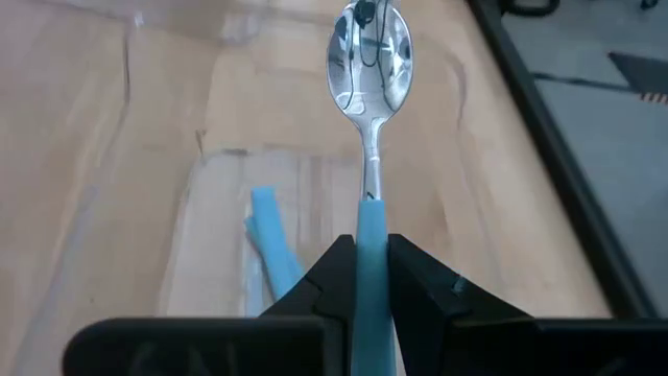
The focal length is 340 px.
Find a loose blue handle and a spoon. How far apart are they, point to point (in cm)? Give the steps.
Loose blue handle: at (273, 251), depth ~ 20.7 cm
Spoon: at (371, 73), depth ~ 11.3 cm
Gap across the image ~ 9.2 cm
Depth gap = 20.7 - 11.3 = 9.4 cm
Straight-line distance = sqrt(gap across the image**2 + depth gap**2) = sqrt(9.2**2 + 9.4**2) = 13.2 cm
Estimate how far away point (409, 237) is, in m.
0.241
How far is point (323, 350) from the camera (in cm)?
3.6
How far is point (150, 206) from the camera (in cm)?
21.6
